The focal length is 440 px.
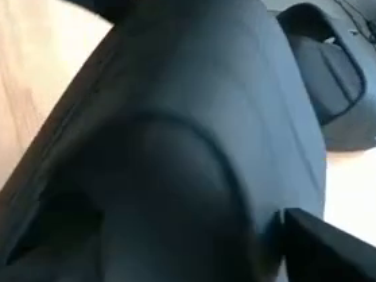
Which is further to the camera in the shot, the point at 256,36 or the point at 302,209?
the point at 256,36

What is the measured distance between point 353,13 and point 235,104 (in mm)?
3260

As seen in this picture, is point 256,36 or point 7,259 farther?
point 256,36

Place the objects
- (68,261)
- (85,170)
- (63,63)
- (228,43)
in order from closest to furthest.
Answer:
(68,261), (85,170), (228,43), (63,63)

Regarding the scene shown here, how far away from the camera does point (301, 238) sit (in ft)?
0.308

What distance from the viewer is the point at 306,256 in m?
0.091

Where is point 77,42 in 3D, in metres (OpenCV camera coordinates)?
(-0.118, -0.104, 0.460)

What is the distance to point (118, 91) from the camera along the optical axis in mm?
106

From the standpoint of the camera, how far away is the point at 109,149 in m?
0.096

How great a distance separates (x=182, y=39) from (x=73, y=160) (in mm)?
47

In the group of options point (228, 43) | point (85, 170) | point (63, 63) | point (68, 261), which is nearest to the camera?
point (68, 261)

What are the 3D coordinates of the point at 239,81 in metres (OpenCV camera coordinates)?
(0.013, -0.015, 0.117)

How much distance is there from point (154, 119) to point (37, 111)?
325 mm

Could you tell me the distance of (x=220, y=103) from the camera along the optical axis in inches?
4.17

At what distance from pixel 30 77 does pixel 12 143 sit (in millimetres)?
76

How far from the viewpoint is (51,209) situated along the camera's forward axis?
96 millimetres

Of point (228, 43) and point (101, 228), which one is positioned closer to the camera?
point (101, 228)

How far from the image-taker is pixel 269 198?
0.105m

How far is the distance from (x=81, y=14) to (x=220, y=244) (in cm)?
44.0

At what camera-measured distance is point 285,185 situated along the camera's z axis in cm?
11.4

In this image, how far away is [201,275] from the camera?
0.317 feet

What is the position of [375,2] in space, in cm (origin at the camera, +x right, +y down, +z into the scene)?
(129.1, -95.9, 313.7)
